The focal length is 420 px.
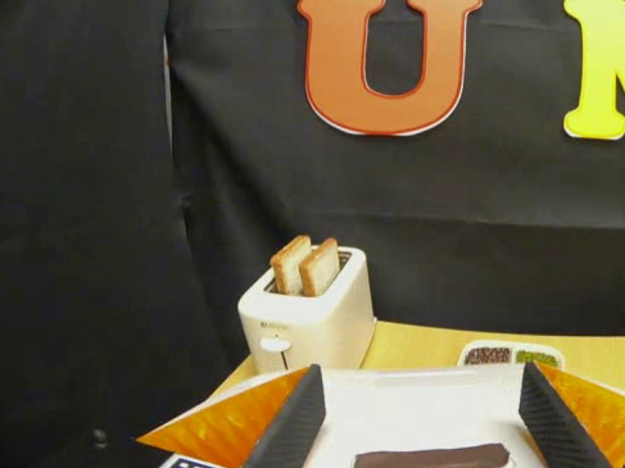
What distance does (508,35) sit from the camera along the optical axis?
0.531 meters

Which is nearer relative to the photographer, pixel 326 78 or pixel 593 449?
pixel 593 449

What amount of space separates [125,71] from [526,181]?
74.2 centimetres

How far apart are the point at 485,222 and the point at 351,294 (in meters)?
0.292

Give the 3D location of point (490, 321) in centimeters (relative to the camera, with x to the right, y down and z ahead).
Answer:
(32.4, 19.3, 69.9)

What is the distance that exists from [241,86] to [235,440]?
2.295 ft

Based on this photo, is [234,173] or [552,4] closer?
[552,4]

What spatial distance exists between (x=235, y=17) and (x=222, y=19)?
26mm

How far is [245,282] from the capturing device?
0.848 m

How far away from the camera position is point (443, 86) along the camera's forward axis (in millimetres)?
597

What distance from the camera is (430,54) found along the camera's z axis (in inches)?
23.10

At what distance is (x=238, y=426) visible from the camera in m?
0.114

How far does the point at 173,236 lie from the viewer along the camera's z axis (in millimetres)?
793

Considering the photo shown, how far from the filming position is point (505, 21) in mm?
525

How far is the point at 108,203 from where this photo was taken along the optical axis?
67.6 cm

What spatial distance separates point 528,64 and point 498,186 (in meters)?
0.240

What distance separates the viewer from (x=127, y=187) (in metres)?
0.699

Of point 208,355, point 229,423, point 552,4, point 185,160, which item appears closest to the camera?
point 229,423

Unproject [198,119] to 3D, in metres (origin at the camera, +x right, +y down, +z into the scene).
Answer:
(-0.232, -0.238, 0.745)

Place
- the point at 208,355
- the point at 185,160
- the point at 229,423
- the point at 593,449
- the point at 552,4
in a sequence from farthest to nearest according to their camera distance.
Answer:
the point at 208,355 > the point at 185,160 > the point at 552,4 > the point at 229,423 > the point at 593,449

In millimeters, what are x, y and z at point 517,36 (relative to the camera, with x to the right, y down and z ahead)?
(312, -367, 526)

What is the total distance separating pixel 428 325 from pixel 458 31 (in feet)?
1.995

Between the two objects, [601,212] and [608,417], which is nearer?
[608,417]
